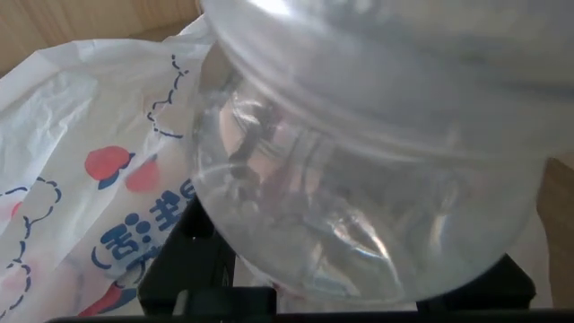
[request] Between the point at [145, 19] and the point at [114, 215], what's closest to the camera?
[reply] the point at [114, 215]
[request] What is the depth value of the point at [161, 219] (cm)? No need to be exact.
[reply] 19 cm
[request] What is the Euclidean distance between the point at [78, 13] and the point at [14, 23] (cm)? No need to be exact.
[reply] 7 cm
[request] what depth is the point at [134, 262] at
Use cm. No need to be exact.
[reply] 18 cm
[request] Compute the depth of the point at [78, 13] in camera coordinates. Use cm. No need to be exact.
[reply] 36 cm
